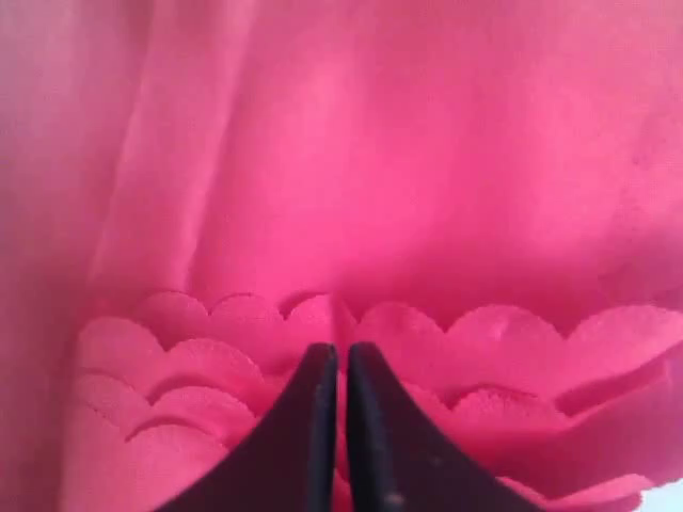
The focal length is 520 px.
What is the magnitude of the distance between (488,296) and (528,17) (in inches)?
4.09

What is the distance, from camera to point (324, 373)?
3.88 inches

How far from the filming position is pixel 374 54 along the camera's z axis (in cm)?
20.8

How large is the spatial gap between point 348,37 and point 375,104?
0.03 m

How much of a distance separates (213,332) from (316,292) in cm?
5.0

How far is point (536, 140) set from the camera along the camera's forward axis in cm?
19.6

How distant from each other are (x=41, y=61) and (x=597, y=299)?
0.26 metres

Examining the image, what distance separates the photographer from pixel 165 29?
0.23 meters

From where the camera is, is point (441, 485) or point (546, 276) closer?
point (441, 485)

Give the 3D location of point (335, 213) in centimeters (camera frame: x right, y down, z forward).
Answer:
(-0.1, -0.9, 21.9)

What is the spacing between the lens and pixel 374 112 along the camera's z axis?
0.691 feet

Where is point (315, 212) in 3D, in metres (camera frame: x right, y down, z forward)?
(-0.010, -0.009, 0.221)

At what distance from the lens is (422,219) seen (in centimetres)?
20.9

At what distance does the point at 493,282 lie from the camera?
0.20 m

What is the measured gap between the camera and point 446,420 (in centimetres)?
19.6

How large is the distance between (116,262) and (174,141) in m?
0.06

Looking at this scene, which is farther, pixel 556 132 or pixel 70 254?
pixel 70 254

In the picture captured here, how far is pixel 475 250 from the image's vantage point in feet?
0.67

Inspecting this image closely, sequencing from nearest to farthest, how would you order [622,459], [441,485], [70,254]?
1. [441,485]
2. [622,459]
3. [70,254]

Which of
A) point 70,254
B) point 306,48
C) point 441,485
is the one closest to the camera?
point 441,485

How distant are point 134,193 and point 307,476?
0.20m

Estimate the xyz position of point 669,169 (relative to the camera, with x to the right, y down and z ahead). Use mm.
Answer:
(116, -23, 187)

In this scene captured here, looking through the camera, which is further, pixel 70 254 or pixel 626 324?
pixel 70 254
